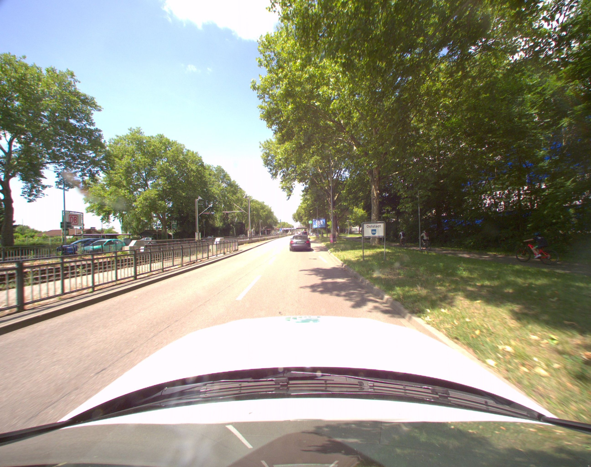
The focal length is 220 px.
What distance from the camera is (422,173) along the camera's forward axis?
32.6 feet

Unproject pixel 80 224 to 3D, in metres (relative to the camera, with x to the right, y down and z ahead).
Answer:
(-35.21, -1.16, 35.48)

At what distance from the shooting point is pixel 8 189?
22.0 m

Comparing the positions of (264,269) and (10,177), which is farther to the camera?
(10,177)

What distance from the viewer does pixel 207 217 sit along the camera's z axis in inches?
2281

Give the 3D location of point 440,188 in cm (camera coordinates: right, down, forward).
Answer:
(1495, -455, 2344)

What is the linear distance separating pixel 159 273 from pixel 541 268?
48.7 feet

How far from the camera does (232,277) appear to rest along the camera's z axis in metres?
7.90

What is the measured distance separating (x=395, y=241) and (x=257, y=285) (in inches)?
1319

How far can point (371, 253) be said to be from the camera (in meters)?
13.4

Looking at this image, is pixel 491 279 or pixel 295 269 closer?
pixel 491 279

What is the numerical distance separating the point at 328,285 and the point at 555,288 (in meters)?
4.73

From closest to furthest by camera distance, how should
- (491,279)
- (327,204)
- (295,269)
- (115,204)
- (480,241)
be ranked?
1. (491,279)
2. (295,269)
3. (480,241)
4. (115,204)
5. (327,204)

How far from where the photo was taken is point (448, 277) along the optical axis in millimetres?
5911

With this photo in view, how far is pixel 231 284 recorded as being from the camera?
6.81 meters

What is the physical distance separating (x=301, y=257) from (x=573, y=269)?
1232 cm

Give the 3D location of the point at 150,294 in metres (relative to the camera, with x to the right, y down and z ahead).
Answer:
(-3.93, 1.62, 5.82)

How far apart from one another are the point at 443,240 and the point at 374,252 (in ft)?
48.5

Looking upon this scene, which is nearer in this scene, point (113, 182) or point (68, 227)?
point (68, 227)

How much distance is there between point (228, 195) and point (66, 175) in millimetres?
41782

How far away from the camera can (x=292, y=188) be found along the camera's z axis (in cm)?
3192

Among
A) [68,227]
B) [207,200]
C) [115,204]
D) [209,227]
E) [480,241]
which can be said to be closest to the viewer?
[480,241]

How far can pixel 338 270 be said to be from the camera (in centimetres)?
911
